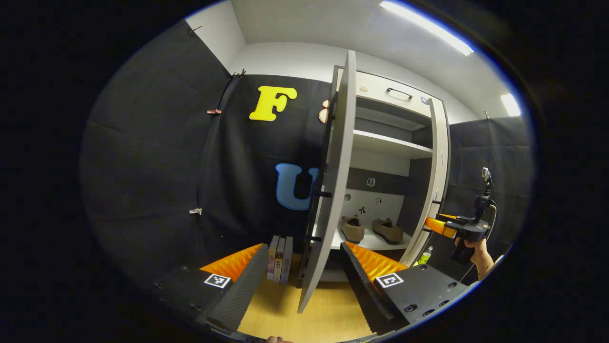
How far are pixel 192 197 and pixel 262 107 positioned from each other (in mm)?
800

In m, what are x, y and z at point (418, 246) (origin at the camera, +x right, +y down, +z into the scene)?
(0.513, 0.358, 0.463)

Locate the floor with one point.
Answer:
(323, 314)

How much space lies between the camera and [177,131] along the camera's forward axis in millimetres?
560

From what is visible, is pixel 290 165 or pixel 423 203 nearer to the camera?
pixel 423 203

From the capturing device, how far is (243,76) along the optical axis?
34.86 inches

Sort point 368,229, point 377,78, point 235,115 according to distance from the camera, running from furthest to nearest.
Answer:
point 235,115 > point 368,229 > point 377,78

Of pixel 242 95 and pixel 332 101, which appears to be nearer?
pixel 332 101

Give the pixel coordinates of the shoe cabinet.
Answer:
(390, 143)

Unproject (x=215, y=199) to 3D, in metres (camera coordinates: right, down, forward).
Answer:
(-0.584, 0.183, 0.875)

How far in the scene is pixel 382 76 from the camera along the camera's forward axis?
46.0cm

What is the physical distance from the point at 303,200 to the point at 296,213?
0.112 m

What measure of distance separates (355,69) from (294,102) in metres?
0.788

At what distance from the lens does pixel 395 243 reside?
0.497 m

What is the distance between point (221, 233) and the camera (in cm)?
88.7

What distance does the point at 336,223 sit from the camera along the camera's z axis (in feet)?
0.775

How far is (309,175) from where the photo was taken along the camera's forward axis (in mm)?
954

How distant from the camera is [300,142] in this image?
0.940m

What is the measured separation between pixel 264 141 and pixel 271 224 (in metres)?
0.616
